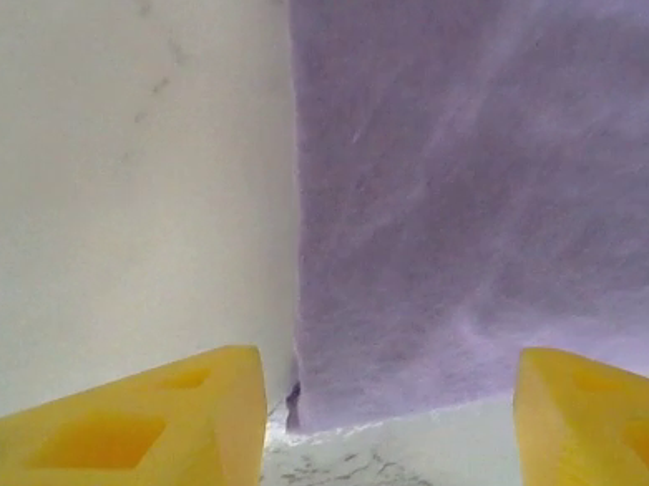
depth of pixel x=100, y=365
Report lengths in centimetres. Answer: ~13.2 centimetres
Which one is deeper in the image, pixel x=43, y=325 or pixel x=417, y=400? Answer: pixel x=417, y=400
distance camera pixel x=558, y=136
Report lengths in centimetres. Answer: ~13.8 centimetres
distance from camera to pixel x=161, y=106? Report lengths in centimetres. Answer: ~12.3 centimetres
